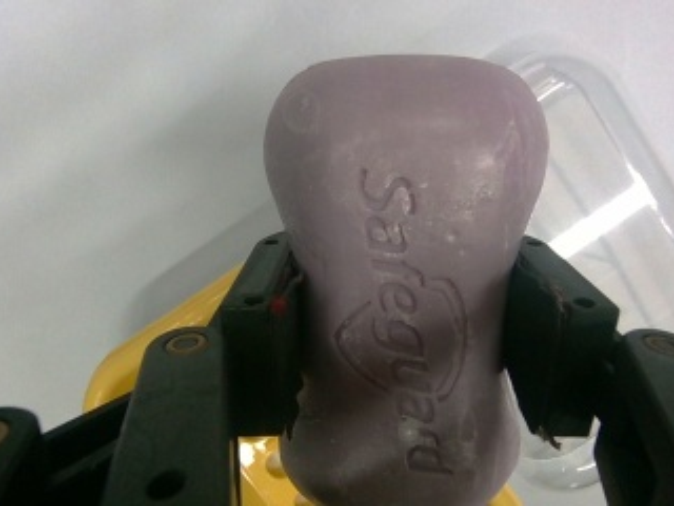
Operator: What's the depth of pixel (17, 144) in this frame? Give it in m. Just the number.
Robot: 0.158
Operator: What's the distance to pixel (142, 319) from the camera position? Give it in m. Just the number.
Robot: 0.166
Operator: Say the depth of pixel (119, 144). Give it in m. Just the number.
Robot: 0.158
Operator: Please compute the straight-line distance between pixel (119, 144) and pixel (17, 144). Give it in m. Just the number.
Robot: 0.034
